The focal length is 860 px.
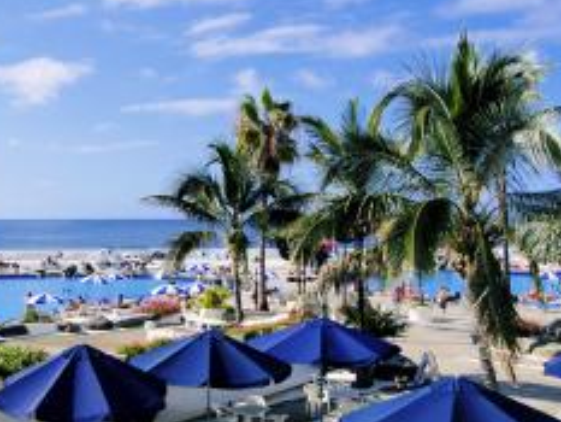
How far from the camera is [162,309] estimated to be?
102 feet

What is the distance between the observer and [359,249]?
67.9ft

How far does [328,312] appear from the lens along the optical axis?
78.5ft

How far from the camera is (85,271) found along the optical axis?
238 ft

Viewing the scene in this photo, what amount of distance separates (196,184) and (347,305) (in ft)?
18.7

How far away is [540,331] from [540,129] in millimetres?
14680

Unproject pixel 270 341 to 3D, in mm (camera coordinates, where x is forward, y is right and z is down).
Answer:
(15422, -195, 2308)

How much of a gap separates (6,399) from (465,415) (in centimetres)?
607

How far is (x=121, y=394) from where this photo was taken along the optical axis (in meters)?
11.5

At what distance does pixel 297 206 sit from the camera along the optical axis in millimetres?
26348

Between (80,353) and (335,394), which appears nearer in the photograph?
(80,353)

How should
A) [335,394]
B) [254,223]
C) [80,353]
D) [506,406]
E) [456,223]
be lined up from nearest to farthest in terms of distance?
[506,406], [80,353], [456,223], [335,394], [254,223]

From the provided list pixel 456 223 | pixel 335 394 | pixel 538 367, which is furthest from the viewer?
pixel 538 367

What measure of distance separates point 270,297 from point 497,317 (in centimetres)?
3139

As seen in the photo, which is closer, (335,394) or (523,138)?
(523,138)

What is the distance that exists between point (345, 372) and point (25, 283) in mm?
54023

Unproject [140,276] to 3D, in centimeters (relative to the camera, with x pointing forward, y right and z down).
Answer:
(7050, -1157, 539)

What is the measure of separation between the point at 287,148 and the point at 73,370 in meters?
16.8

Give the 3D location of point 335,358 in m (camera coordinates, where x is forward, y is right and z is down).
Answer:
(14.72, 0.89, 2.46)

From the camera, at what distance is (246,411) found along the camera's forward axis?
15.6 meters

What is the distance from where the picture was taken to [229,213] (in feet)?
85.1

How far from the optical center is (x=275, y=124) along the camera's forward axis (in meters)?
27.4
